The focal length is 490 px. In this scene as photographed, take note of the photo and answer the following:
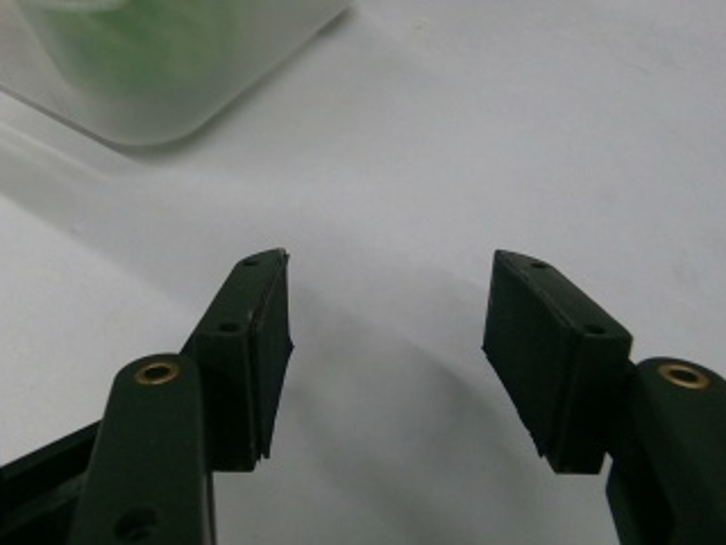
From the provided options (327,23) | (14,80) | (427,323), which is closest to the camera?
(427,323)

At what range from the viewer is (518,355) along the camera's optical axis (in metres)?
0.086

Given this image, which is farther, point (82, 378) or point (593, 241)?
point (593, 241)

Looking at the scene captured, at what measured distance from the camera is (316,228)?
140mm

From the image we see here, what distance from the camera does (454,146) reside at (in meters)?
0.164

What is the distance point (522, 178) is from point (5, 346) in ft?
0.493

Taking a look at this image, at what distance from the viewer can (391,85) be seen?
0.181 meters

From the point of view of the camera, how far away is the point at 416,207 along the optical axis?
148mm

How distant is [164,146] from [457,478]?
128 millimetres

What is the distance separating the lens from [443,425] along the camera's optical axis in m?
0.111

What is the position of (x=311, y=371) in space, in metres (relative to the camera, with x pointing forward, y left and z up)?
(0.115, 0.012, -0.023)

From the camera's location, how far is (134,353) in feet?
0.376

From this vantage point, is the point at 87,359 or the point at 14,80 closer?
the point at 87,359

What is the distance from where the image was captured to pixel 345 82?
0.180m

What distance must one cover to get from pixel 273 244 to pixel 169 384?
76 millimetres

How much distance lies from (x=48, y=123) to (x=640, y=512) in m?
0.185

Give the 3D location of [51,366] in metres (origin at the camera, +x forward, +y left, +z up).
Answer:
(0.111, 0.072, -0.022)

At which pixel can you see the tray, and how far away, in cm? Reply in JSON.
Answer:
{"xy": [148, 78], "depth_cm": 12.7}
